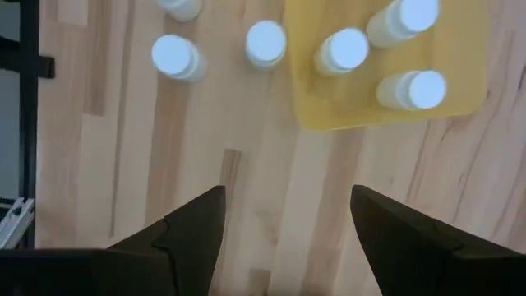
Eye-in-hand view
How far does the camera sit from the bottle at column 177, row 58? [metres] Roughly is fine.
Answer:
Approximately 0.24 metres
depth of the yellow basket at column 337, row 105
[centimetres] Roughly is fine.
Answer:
Approximately 32 centimetres
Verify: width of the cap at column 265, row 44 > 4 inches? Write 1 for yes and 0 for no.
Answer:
0
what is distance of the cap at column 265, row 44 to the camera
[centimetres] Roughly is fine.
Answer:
Approximately 24 centimetres
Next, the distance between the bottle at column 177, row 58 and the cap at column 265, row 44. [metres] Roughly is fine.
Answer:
Approximately 0.08 metres
